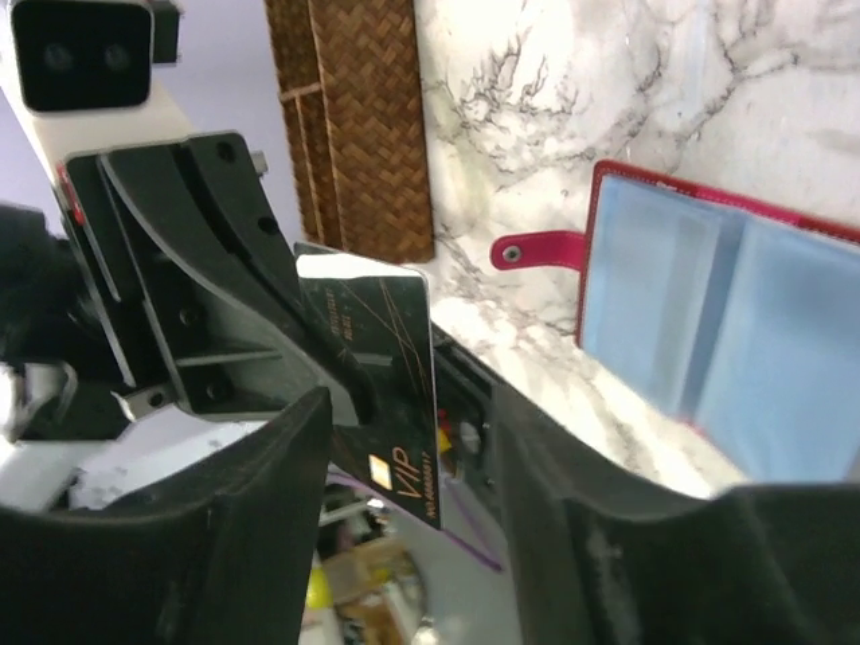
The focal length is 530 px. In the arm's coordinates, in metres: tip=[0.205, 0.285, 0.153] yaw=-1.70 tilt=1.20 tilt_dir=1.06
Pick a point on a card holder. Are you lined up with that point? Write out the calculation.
Card holder: at (720, 301)
Going straight down, the gripper lands at: (413, 394)
Gap right in the image ≈ -0.008 m (measured in the arm's xy plane; from this camera angle, the point appears right of the landing spot)
Gap up in the image ≈ -0.001 m
Image right, in the arm's axes = (cos(yaw), sin(yaw)) = (cos(-1.70), sin(-1.70)) = (-0.129, -0.992)
Image up, in the arm's axes = (-sin(yaw), cos(yaw)) = (0.992, -0.129)
Move = gap right × image right + gap up × image up = -0.008 × (-0.129, -0.992) + (-0.001) × (0.992, -0.129) = (0.000, 0.008) m
Target = tip + move = (0.205, 0.285) + (0.000, 0.008) = (0.205, 0.293) m
Distance to move = √(0.000² + 0.008²) = 0.008 m
Lined up (within 0.02 m)? 0.008 < 0.02, so yes
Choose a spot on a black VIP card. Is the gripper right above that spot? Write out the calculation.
Black VIP card: at (371, 303)
Going straight down, the gripper lands at: (413, 394)
Gap right in the image ≈ -0.011 m
Gap up in the image ≈ 0.026 m
Image right, in the arm's axes = (cos(yaw), sin(yaw)) = (cos(-1.70), sin(-1.70)) = (-0.129, -0.992)
Image up, in the arm's axes = (-sin(yaw), cos(yaw)) = (0.992, -0.129)
Move = gap right × image right + gap up × image up = -0.011 × (-0.129, -0.992) + 0.026 × (0.992, -0.129) = (0.027, 0.008) m
Target = tip + move = (0.205, 0.285) + (0.027, 0.008) = (0.232, 0.293) m
Distance to move = √(0.027² + 0.008²) = 0.028 m
Lined up (within 0.02 m)? 0.028 ≥ 0.02, so no
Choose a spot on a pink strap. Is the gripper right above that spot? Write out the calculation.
Pink strap: at (551, 247)
Going straight down, the gripper lands at: (413, 394)
Gap right in the image ≈ -0.108 m (measured in the arm's xy plane; from this camera angle, the point appears right of the landing spot)
Gap up in the image ≈ -0.014 m (measured in the arm's xy plane; from this camera angle, the point appears above the landing spot)
Image right, in the arm's axes = (cos(yaw), sin(yaw)) = (cos(-1.70), sin(-1.70)) = (-0.129, -0.992)
Image up, in the arm's axes = (-sin(yaw), cos(yaw)) = (0.992, -0.129)
Move = gap right × image right + gap up × image up = -0.108 × (-0.129, -0.992) + (-0.014) × (0.992, -0.129) = (0.000, 0.109) m
Target = tip + move = (0.205, 0.285) + (0.000, 0.109) = (0.205, 0.394) m
Distance to move = √(0.000² + 0.109²) = 0.109 m
Lined up (within 0.02 m)? 0.109 ≥ 0.02, so no
